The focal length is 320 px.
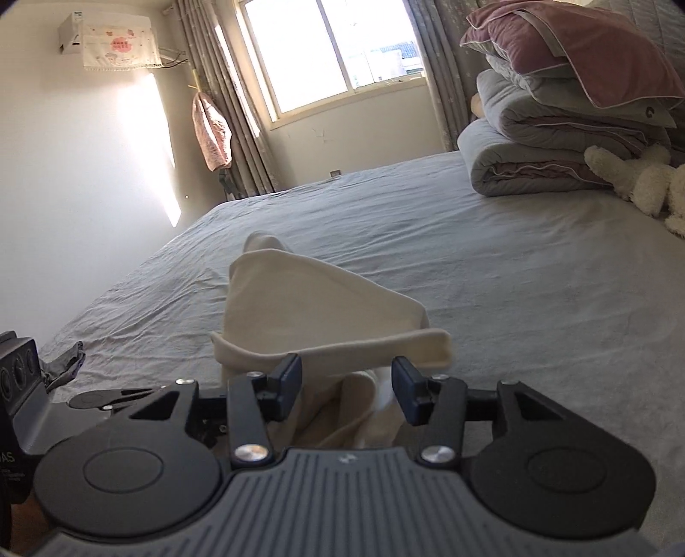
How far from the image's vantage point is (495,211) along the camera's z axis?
0.60 metres

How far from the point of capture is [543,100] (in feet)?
1.52

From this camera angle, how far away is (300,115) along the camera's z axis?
239.2 centimetres

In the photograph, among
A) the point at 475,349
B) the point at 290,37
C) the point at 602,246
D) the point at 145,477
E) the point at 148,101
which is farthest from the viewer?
the point at 290,37

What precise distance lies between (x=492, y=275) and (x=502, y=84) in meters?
0.75

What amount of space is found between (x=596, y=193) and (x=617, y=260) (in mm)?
306

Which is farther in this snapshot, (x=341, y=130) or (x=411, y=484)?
(x=341, y=130)

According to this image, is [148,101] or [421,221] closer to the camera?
[421,221]

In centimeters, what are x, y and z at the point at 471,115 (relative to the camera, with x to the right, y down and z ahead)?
(92.3, -124.2, 196.1)

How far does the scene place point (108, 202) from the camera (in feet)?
5.17

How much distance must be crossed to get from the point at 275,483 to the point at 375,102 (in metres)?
2.63

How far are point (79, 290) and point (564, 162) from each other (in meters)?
2.19

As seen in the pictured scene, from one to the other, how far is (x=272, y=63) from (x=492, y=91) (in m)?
2.28

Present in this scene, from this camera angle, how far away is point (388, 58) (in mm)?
2086

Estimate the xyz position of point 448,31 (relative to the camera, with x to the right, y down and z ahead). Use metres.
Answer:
(0.752, -1.851, 1.692)

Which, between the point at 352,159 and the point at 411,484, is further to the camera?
the point at 352,159

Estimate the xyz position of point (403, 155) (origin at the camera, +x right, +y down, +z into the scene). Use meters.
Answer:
(0.462, -1.036, 2.373)

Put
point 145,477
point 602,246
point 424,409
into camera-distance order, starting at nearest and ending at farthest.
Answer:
point 145,477, point 424,409, point 602,246

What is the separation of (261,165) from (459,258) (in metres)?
2.44

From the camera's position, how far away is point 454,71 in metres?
1.83

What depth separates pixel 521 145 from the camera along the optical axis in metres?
0.60

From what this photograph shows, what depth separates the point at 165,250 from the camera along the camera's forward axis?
1304mm

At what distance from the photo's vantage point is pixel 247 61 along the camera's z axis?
85.82 inches
